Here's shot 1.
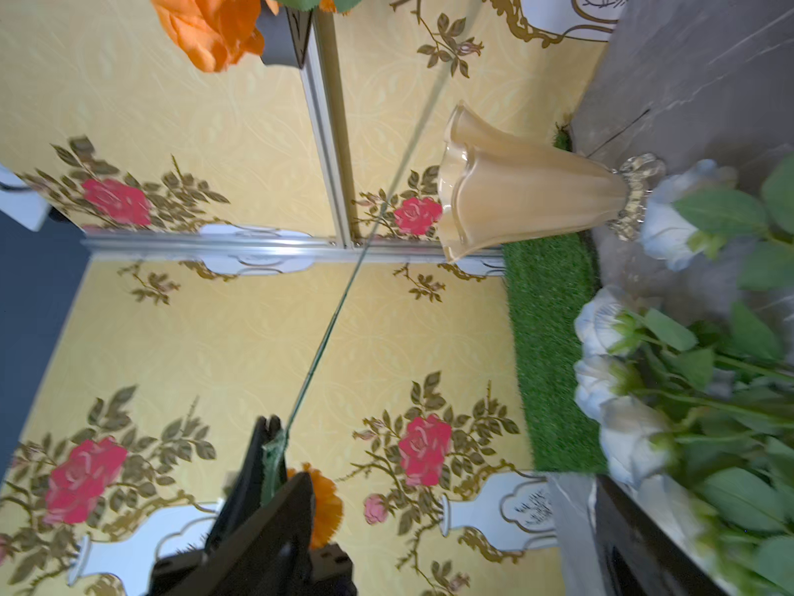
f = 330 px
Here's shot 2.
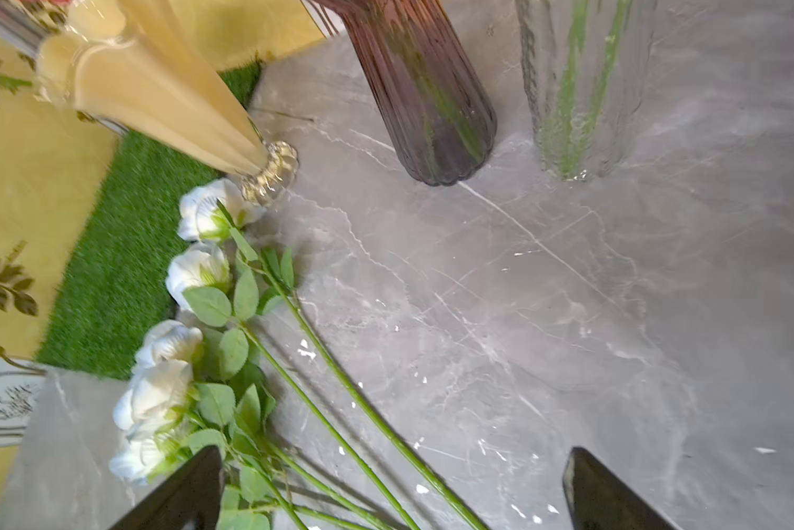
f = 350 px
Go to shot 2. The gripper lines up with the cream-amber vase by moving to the left.
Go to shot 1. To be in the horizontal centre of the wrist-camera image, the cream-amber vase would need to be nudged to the left.
